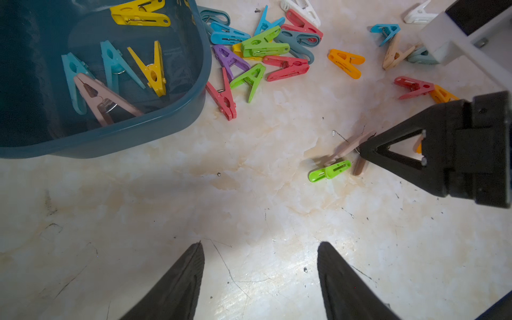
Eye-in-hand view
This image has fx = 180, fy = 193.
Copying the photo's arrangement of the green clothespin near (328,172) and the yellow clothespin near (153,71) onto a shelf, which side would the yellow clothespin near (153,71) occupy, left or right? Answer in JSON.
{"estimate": "left"}
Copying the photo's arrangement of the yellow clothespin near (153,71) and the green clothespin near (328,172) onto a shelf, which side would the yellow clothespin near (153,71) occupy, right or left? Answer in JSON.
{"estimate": "left"}
